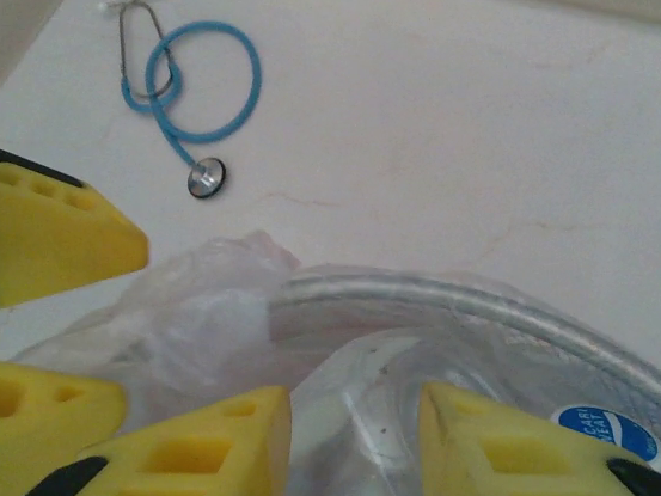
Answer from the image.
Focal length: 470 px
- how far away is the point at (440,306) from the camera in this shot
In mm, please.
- 139 mm
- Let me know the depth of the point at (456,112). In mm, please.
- 460 mm
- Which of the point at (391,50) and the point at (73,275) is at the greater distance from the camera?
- the point at (391,50)
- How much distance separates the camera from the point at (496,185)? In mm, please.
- 430 mm
